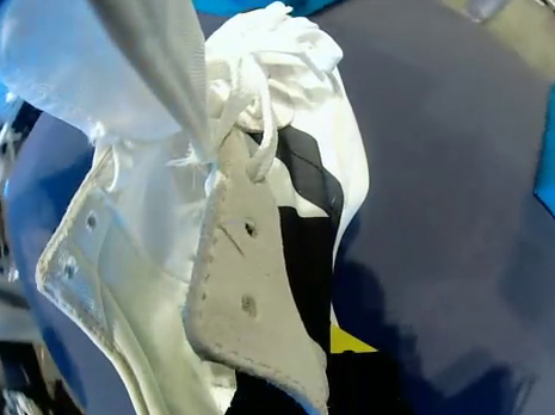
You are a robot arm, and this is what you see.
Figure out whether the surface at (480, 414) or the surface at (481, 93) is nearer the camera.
Going with the surface at (480, 414).
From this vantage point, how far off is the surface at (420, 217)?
Approximately 8.2 inches.
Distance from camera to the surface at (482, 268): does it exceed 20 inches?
Nope.
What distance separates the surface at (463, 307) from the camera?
Roughly 7.0 inches.
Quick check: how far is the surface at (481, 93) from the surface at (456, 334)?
Estimated: 12.3 inches.
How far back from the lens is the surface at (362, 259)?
Roughly 8.2 inches.
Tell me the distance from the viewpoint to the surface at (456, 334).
Depth: 6.7 inches.
